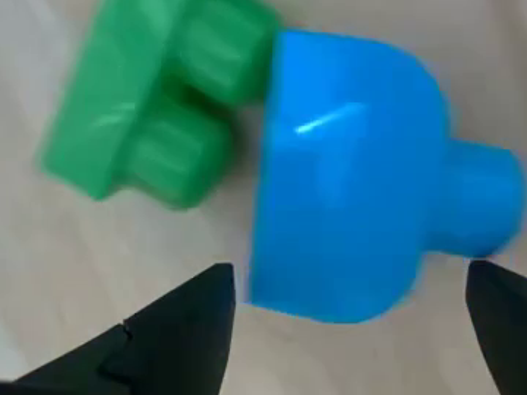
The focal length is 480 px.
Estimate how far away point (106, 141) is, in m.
0.116
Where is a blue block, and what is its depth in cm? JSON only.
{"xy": [350, 199], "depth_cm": 10.2}
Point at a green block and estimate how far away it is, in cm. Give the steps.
Position in the image: (152, 116)
Edge pixels: (83, 46), (242, 106)
Span in pixels = √((242 − 83)² + (106 − 46)²) = 170 px
Physical span ≈ 4.0 cm
Depth = focal length × physical span / span in pixels = 480 × 4.0 / 170 = 11.3 cm
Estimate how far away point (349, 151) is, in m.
0.099
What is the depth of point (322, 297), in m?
0.110
